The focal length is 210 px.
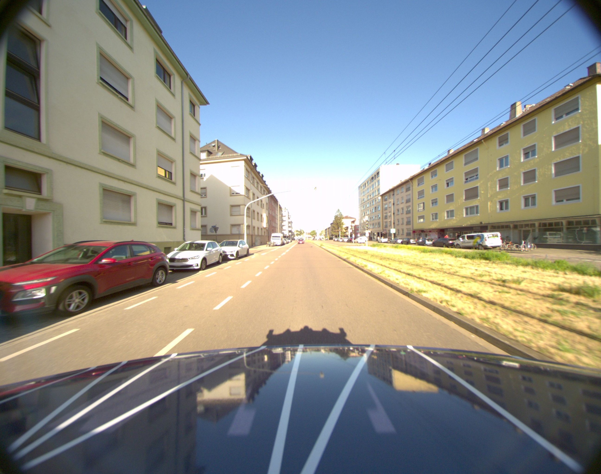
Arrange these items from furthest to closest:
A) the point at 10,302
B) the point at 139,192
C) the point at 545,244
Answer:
the point at 545,244 → the point at 139,192 → the point at 10,302

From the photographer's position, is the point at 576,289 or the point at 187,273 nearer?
the point at 576,289

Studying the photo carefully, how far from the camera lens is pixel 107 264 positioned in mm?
5917

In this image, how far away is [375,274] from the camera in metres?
8.54

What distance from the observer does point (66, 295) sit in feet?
14.5

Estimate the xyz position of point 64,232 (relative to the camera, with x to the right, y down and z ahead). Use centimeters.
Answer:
(-900, -27, 801)

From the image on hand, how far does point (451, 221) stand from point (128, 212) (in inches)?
1726

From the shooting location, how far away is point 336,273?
31.9ft

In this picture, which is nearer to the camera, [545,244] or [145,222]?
[145,222]

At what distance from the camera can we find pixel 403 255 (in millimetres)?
15689

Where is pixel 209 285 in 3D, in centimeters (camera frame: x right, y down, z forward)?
(-343, 170, 781)

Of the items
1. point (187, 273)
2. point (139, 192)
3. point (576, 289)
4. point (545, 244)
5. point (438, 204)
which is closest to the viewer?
point (576, 289)

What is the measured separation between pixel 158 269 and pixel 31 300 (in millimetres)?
3137

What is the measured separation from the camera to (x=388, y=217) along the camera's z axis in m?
64.7

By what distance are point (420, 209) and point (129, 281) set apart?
52444 mm

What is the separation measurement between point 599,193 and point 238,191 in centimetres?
3903

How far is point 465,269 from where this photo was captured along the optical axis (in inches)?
364

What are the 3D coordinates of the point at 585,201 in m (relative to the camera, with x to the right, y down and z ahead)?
(26.01, -3.48, 19.36)

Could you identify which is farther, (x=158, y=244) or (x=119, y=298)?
(x=158, y=244)

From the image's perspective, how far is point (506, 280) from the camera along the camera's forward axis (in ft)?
23.2

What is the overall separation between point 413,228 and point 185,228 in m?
48.7

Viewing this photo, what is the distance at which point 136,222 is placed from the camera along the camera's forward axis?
37.4ft

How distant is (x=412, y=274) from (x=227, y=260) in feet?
40.9
